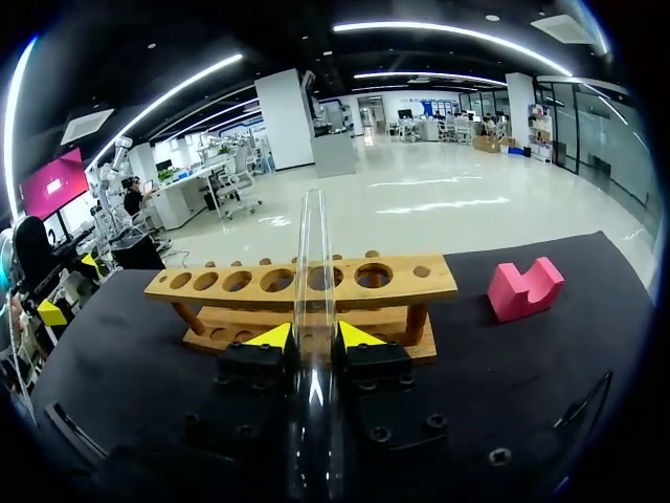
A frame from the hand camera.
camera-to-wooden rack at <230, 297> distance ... 0.13 metres
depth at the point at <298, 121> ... 4.16 metres
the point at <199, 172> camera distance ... 2.92 metres
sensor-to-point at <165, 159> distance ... 5.04 metres
